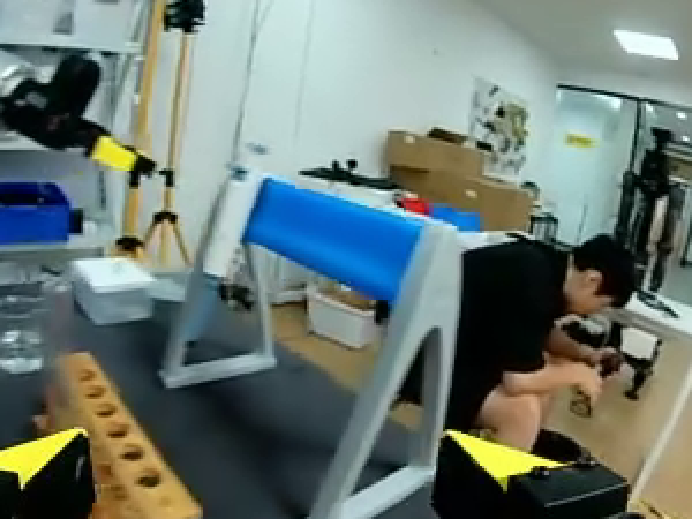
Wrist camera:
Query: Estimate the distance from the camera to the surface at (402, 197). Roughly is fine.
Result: around 2.6 m
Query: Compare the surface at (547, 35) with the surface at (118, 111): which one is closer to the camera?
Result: the surface at (118, 111)
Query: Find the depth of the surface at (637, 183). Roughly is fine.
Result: around 2.7 m
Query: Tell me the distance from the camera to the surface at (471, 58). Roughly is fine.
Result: around 4.2 m
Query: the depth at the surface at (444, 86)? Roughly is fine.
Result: around 4.0 m
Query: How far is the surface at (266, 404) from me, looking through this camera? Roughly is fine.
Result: around 0.6 m
